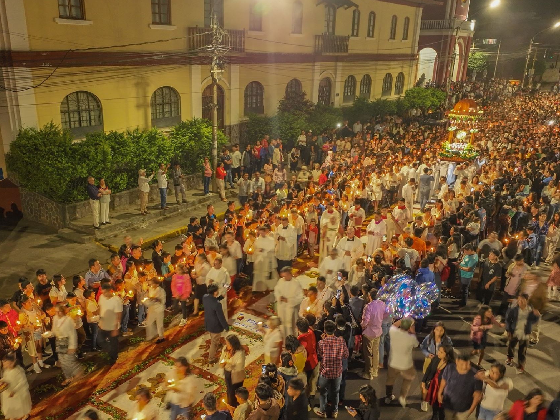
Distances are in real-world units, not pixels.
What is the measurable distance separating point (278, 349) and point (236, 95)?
1750cm

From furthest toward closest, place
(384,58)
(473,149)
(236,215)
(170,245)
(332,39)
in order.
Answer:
(384,58) → (332,39) → (473,149) → (170,245) → (236,215)

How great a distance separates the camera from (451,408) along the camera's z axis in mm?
6328

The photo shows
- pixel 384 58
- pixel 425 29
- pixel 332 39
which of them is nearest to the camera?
pixel 332 39

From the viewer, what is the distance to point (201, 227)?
11.5 metres

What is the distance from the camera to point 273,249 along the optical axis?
10.5 metres

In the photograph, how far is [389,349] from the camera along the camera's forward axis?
7.27 meters

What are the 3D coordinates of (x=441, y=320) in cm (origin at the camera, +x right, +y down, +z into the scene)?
(322, 220, 969)

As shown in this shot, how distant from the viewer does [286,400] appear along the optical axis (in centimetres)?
653

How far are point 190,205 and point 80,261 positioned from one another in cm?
468

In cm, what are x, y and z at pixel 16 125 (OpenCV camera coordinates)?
(-789, -252, 1461)

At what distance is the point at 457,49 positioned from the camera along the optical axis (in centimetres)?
4827

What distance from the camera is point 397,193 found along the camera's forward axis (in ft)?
57.4

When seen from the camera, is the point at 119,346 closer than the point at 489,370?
No

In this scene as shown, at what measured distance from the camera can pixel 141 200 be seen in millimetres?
15079

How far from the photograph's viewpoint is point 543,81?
69.2 m

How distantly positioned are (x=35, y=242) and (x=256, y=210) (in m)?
6.38

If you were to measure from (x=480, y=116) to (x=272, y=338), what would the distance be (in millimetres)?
15881

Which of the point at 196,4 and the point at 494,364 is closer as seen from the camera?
the point at 494,364

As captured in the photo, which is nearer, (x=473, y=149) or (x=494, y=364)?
(x=494, y=364)

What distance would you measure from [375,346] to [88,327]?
5000mm

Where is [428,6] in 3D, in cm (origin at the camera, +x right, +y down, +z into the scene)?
(1405, -1922, 4636)

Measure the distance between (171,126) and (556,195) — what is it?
45.9 ft
